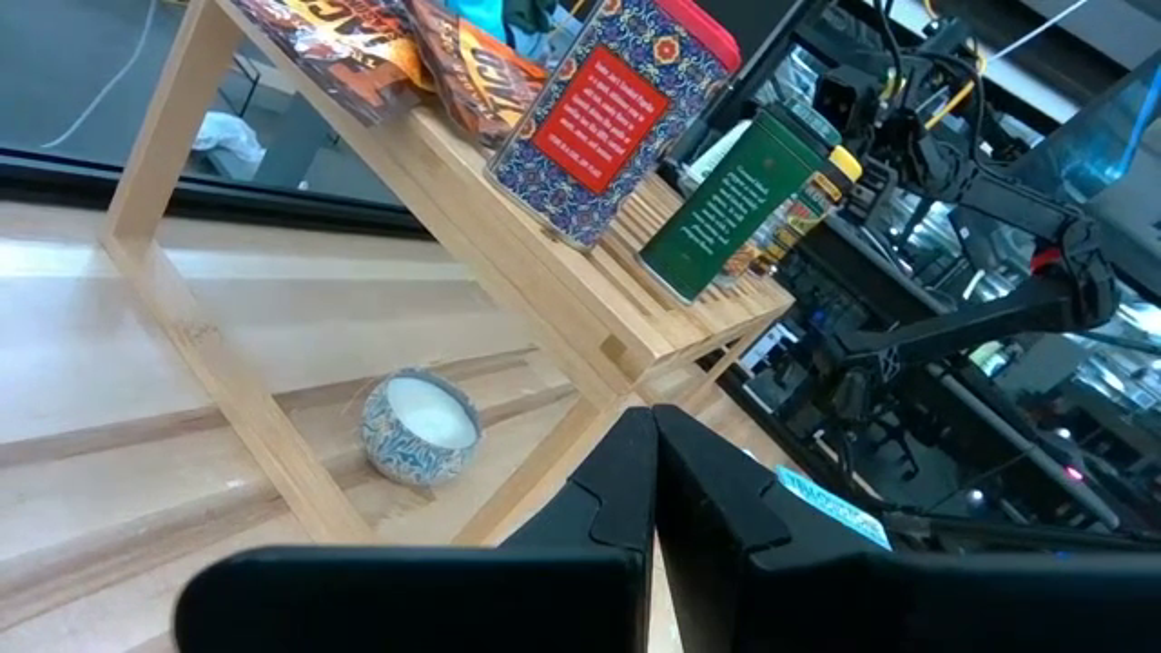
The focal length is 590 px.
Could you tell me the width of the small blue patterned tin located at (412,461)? I'd say 6.2 centimetres.
